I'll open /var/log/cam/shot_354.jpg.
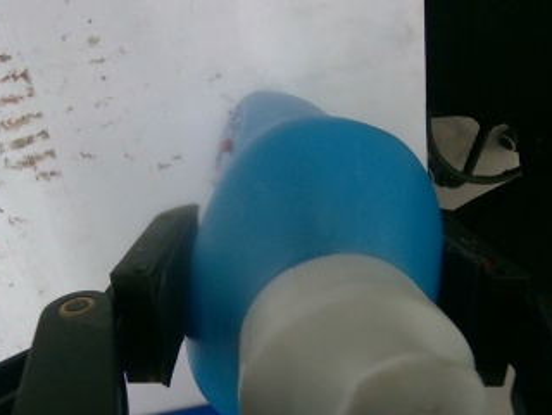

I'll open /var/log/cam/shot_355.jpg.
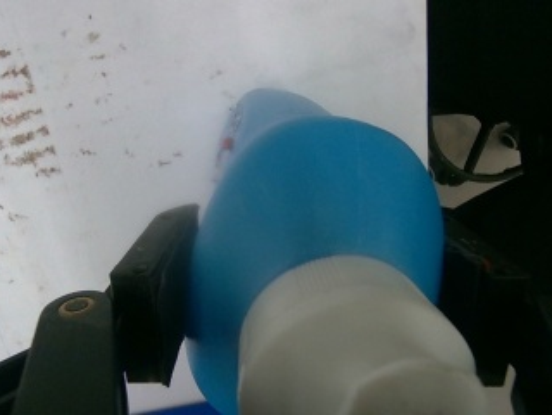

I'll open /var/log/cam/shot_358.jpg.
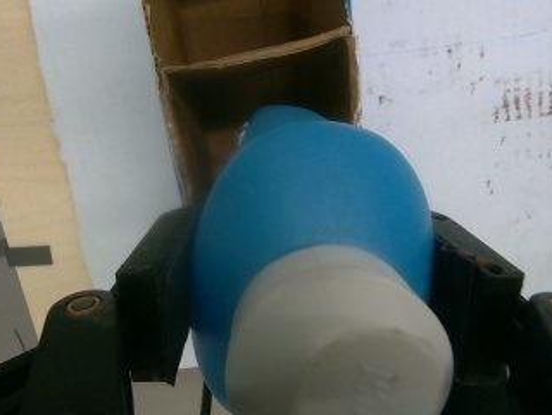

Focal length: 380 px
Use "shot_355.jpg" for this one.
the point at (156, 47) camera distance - 22.5 cm
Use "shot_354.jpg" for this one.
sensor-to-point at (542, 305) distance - 7.0 cm
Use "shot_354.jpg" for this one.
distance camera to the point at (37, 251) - 24.2 cm
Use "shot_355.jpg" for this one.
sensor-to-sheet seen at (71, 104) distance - 22.3 cm
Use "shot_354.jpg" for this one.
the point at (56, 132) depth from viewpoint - 22.6 cm
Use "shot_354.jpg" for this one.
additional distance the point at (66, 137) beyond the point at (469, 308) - 14.6 cm
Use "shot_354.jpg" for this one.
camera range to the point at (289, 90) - 24.4 cm
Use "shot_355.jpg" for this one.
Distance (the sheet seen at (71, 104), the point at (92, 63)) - 2.8 cm
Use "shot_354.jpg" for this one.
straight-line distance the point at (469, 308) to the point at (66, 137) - 23.5 cm
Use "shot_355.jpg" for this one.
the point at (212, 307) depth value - 8.0 cm
